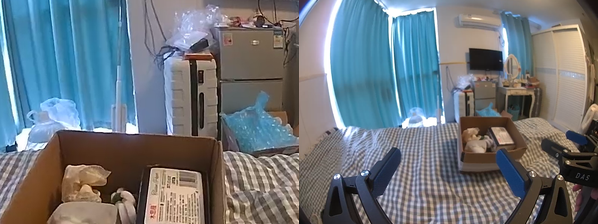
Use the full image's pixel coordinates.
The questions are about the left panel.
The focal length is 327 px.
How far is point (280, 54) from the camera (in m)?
1.684
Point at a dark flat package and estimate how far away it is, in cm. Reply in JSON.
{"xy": [173, 207], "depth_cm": 35.5}
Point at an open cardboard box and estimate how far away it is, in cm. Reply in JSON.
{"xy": [46, 170], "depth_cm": 40.1}
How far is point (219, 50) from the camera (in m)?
1.710
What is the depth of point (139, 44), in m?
2.087
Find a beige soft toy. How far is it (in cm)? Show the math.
Location: (84, 183)
Edge pixels: (62, 183), (106, 183)
Span in pixels = 106 - 62 = 44 px
Actual span ≈ 5.7 cm
Depth = focal length * actual span / span in pixels = 327 * 5.7 / 44 = 42.4 cm
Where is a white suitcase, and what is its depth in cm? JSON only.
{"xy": [192, 97], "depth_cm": 178.7}
